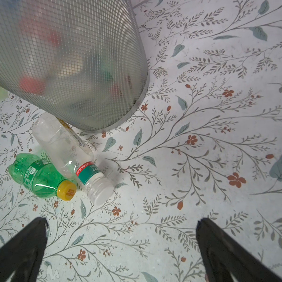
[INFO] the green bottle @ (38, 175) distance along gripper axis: 6.4 in.
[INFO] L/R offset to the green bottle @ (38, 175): 5.9 in to the left.
